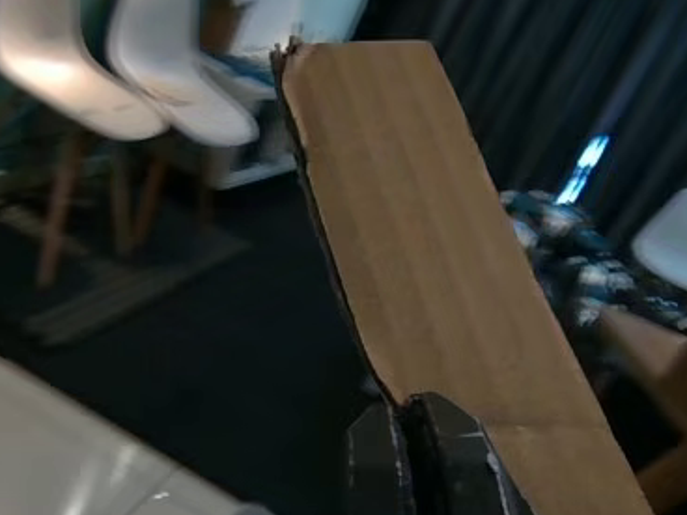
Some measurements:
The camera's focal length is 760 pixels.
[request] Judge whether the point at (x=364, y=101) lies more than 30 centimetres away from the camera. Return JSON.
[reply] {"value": false}
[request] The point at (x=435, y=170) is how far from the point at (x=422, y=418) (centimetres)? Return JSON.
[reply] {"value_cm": 6.9}
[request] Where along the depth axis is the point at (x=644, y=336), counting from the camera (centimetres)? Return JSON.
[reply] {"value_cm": 77.5}
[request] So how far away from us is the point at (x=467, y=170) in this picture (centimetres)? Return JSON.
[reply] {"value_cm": 15.5}
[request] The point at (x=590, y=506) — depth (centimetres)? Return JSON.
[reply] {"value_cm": 11.8}
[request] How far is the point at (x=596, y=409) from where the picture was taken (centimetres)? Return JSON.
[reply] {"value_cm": 12.8}
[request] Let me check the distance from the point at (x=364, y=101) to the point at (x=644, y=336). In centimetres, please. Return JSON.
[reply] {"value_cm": 69.4}
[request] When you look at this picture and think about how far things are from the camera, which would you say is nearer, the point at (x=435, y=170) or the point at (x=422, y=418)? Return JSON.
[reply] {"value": "point at (x=422, y=418)"}
